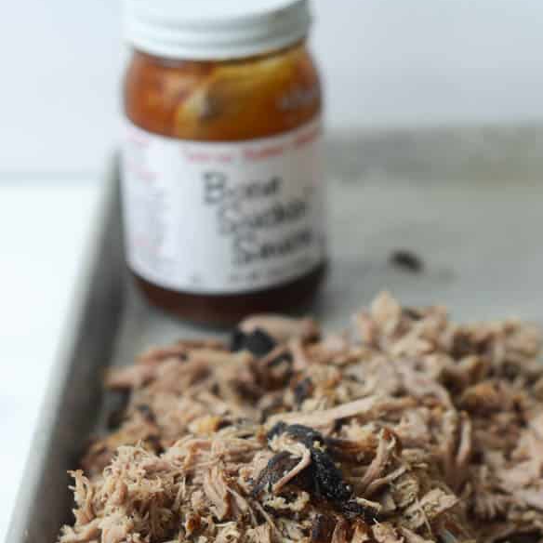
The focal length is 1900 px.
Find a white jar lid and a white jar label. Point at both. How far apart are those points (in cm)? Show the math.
White jar lid: pixel (218, 8), depth ~ 69.4 cm
White jar label: pixel (224, 209), depth ~ 71.6 cm
Offset in the image plane ~ 7.1 cm
Depth offset = 71.6 - 69.4 = 2.2 cm
Straight-line distance = sqrt(offset in the image plane**2 + depth offset**2) = sqrt(7.1**2 + 2.2**2) = 7.4 cm
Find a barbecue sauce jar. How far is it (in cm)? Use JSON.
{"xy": [222, 141], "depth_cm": 70.4}
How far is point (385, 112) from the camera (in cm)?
87.1
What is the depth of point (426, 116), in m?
0.873
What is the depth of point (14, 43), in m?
0.847
